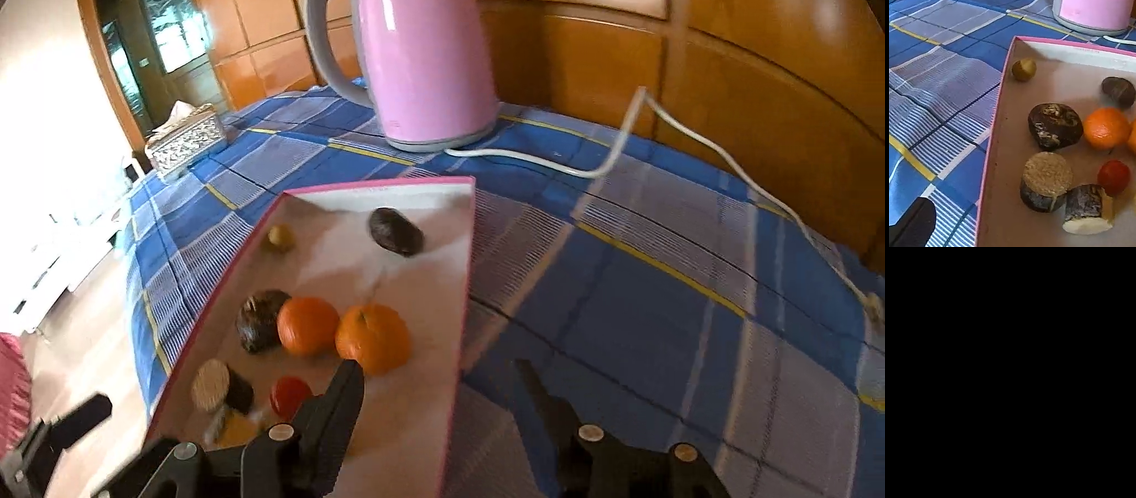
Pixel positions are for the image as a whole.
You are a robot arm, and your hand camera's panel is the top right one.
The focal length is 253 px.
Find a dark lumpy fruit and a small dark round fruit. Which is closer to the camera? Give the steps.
Dark lumpy fruit: at (1055, 124), depth ≈ 20.7 cm
Small dark round fruit: at (1119, 91), depth ≈ 25.6 cm
Comparison: 20.7 < 25.6
Closer to the camera: dark lumpy fruit
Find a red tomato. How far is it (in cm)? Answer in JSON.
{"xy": [1114, 175], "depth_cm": 18.0}
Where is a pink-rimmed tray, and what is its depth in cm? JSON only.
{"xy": [1001, 93], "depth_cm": 22.4}
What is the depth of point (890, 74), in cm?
27.4
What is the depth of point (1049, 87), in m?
0.283
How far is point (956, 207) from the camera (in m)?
0.171
